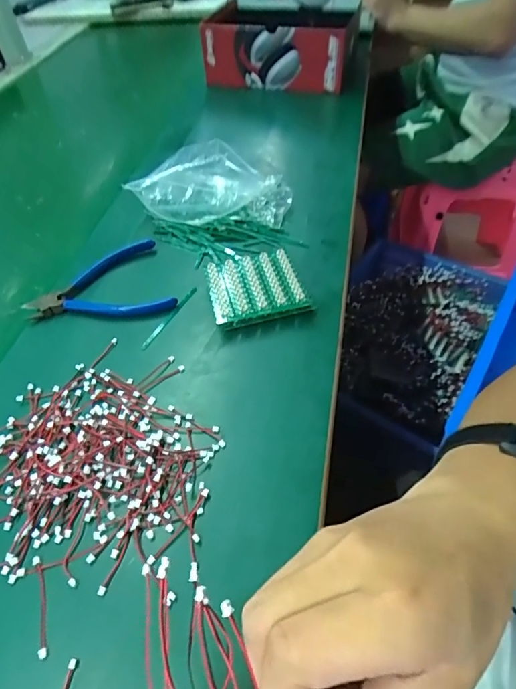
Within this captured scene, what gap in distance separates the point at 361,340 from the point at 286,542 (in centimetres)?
63.4

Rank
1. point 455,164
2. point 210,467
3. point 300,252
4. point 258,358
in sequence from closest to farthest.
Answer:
point 210,467, point 258,358, point 300,252, point 455,164

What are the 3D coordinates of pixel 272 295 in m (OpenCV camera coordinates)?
(0.014, -0.046, 0.419)

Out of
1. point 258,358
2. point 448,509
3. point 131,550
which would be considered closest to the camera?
point 448,509

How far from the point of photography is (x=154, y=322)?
0.426 m

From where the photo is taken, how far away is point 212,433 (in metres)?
0.343

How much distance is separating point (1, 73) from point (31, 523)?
3.509 feet

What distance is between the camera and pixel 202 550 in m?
0.290

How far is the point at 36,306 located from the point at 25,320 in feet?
0.055

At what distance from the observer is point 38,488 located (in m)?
0.317

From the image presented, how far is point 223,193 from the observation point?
1.740 feet

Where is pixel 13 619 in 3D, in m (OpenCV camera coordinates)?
(-0.150, 0.168, 0.272)

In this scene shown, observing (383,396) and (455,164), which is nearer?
(383,396)

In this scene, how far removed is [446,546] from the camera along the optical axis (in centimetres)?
17.2

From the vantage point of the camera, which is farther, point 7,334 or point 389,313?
point 389,313

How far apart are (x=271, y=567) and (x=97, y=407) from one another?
0.182m

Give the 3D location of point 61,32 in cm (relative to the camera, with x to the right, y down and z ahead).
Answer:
(-57.7, -91.4, 130.2)

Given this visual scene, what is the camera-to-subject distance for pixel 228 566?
284mm

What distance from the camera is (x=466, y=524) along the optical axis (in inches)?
7.44

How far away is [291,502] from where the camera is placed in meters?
0.313

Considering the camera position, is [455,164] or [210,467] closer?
[210,467]

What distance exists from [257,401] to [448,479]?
17.4 cm

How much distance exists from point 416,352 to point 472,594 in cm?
72.7
